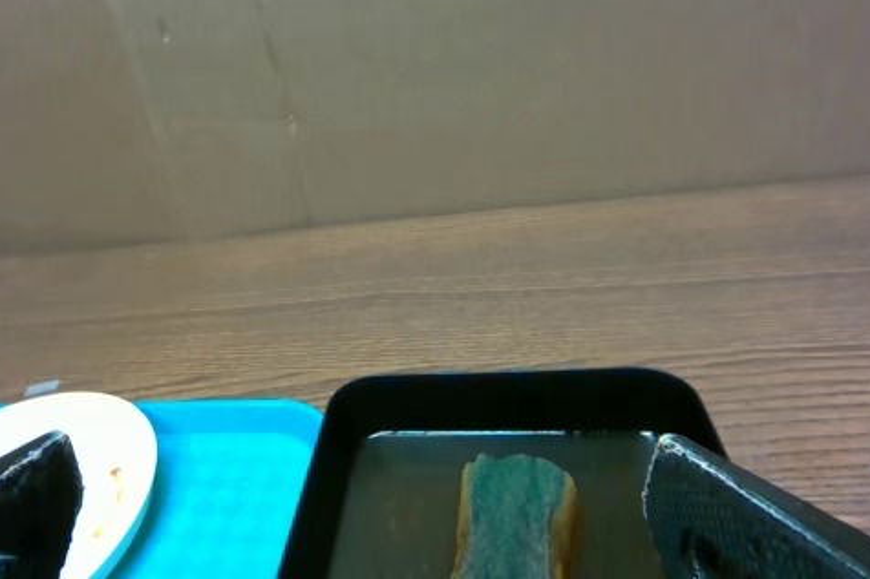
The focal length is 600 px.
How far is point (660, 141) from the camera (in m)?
0.564
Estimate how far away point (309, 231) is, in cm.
64.9
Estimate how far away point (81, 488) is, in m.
0.098
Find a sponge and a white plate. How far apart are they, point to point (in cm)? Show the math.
Sponge: pixel (518, 495), depth ≈ 26.4 cm
White plate: pixel (106, 430), depth ≈ 37.1 cm
Gap across the image ≈ 23.0 cm
Depth gap = 37.1 - 26.4 = 10.7 cm
Straight-line distance = √(gap across the image² + depth gap²) = √(23.0² + 10.7²) = 25.4 cm
